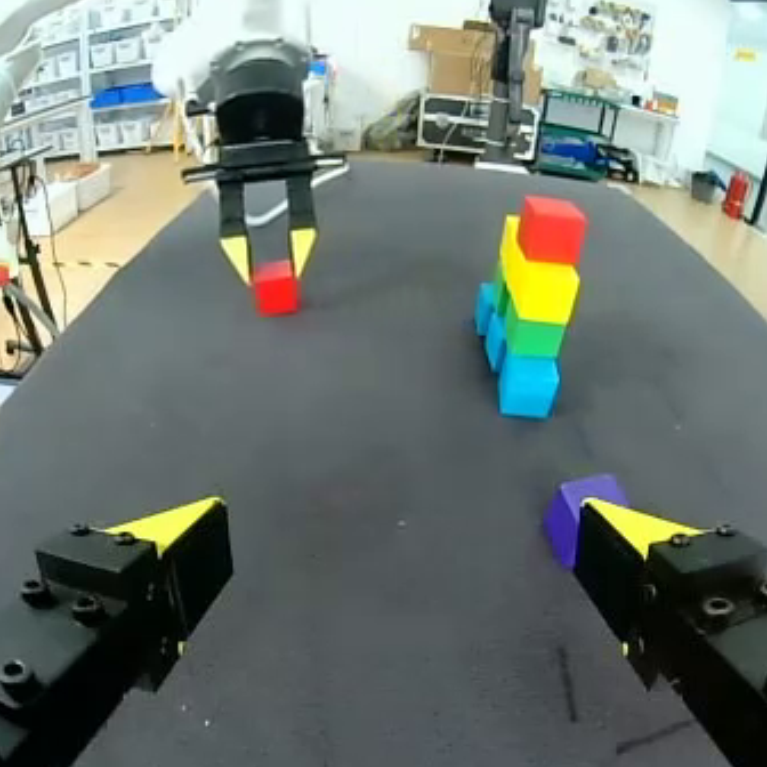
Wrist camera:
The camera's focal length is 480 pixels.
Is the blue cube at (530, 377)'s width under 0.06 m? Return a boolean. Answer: true
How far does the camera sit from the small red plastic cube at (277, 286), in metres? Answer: I'd estimate 0.351 m.
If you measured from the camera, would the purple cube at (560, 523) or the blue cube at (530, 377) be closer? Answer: Looks like the purple cube.
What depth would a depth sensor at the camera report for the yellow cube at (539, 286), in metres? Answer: Estimated at 0.259 m.
